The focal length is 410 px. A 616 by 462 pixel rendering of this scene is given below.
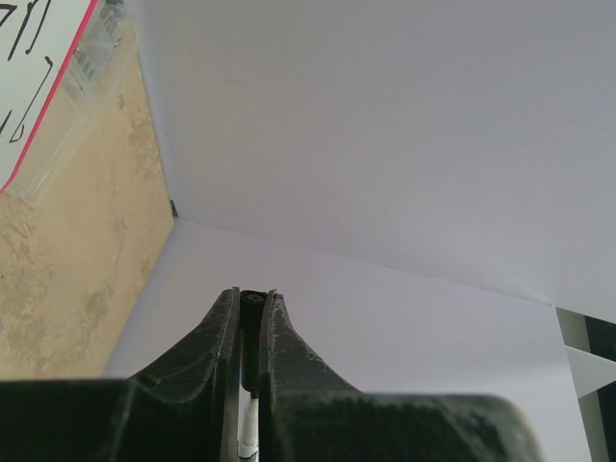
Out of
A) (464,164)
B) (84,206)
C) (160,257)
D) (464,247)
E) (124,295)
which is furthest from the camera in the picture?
(160,257)

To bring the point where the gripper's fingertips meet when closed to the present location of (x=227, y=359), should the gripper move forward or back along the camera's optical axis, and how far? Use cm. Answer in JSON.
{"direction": "back", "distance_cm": 5.8}

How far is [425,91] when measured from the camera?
60.9 cm

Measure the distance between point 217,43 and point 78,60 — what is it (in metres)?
0.213

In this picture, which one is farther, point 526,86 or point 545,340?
point 545,340

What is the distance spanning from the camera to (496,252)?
858 millimetres

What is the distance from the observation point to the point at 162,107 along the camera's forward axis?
0.725 metres

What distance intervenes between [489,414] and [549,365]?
1.031 meters

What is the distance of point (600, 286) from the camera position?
873 mm

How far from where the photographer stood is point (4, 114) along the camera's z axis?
10.31 inches

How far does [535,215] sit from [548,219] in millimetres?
26

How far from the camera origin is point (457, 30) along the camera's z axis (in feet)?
1.750

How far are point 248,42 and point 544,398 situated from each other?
2.853 feet

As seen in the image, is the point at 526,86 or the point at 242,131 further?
the point at 242,131

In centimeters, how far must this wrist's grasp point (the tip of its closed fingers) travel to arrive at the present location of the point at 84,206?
51.9

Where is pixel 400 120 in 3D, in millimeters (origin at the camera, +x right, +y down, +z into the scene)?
(142, -171, 655)

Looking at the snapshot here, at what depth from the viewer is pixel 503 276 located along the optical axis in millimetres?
913

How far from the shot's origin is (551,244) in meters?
0.804

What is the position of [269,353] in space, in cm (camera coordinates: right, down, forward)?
(-0.9, 2.7, 9.1)

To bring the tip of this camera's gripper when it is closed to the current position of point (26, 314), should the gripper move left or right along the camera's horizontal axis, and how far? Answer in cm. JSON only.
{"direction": "left", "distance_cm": 33.6}

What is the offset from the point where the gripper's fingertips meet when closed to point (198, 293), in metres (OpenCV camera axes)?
(-0.223, 0.112, 0.750)

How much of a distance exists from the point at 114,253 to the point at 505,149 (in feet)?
2.170

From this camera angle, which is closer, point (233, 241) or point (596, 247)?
point (596, 247)

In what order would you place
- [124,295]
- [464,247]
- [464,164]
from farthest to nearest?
[464,247] > [124,295] > [464,164]

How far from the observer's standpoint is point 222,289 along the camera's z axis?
911 mm

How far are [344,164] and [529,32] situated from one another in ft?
1.084

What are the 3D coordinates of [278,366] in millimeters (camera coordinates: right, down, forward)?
(-6, 27, 83)
